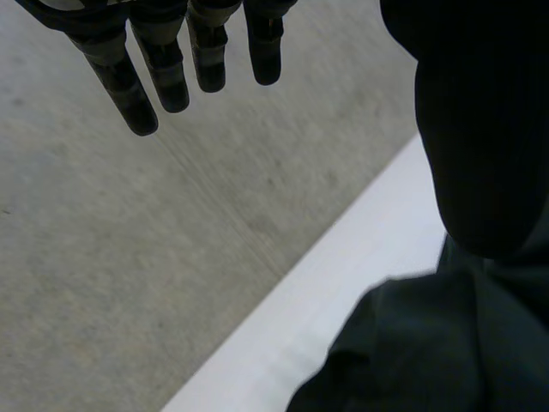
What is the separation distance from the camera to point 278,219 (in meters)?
0.62

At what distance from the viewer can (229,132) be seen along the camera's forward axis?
595 millimetres

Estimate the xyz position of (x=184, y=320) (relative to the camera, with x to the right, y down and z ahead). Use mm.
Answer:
(-142, 174, 524)

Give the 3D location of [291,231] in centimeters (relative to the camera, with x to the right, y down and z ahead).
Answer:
(2.9, 4.2, 62.6)

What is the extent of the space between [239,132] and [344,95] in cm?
25.3

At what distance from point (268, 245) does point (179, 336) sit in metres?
0.21

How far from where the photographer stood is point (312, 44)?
2.228 ft

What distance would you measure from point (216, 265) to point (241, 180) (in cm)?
15.3

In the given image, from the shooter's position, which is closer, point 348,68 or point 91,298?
point 91,298

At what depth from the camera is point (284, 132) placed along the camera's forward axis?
64.2 cm

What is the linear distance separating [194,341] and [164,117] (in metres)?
0.36

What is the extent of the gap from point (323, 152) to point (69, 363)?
54.5 cm

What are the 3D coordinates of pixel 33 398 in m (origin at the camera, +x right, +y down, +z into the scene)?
(-0.315, 0.247, 0.435)

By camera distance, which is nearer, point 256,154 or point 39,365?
point 39,365

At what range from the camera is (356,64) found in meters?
0.72

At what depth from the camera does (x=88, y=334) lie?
46.5 centimetres

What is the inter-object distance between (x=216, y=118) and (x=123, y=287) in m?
0.31

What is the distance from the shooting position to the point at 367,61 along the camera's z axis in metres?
0.73

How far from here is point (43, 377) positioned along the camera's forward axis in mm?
441

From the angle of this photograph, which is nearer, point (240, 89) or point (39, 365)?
point (39, 365)

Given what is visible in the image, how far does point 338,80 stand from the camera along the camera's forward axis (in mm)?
700
